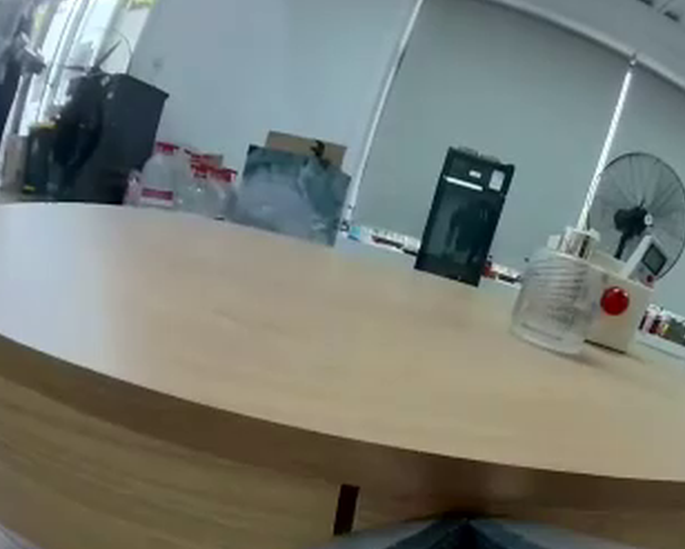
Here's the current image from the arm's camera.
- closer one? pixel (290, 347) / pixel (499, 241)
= pixel (290, 347)
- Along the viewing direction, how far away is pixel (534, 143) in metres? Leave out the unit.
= 2.35
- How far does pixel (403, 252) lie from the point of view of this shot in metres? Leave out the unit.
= 2.57
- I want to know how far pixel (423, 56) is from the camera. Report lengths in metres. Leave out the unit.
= 2.52
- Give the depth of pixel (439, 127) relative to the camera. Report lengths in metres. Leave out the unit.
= 2.53
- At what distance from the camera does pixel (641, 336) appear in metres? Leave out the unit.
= 1.98
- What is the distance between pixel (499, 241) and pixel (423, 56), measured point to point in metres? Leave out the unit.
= 1.60
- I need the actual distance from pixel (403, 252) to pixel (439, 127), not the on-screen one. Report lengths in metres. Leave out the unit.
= 1.01
